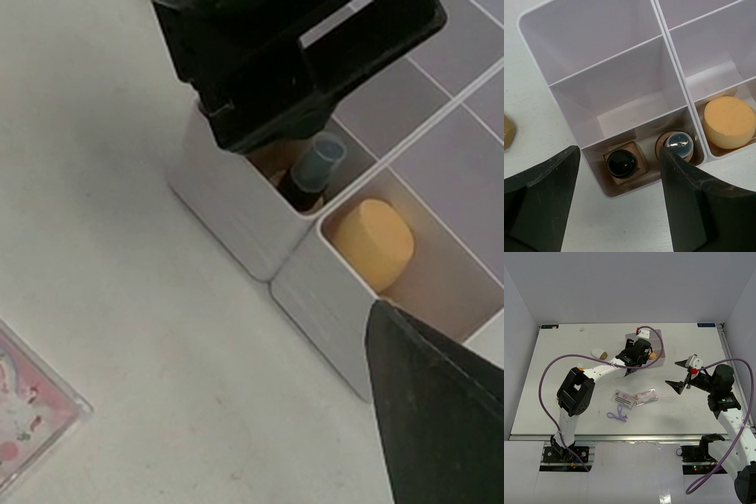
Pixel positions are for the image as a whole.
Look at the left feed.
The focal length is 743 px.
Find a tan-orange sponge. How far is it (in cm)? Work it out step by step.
Pixel: (370, 238)
Edges: (346, 213), (402, 270)
Span in the image = sqrt((402 - 346)^2 + (270 - 213)^2) = 80 px
Physical span ≈ 4.0 cm
Depth = focal length * physical span / span in the image = 743 * 4.0 / 80 = 37.1 cm
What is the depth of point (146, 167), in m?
0.463
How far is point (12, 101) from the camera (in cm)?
46.2
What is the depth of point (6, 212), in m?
0.419
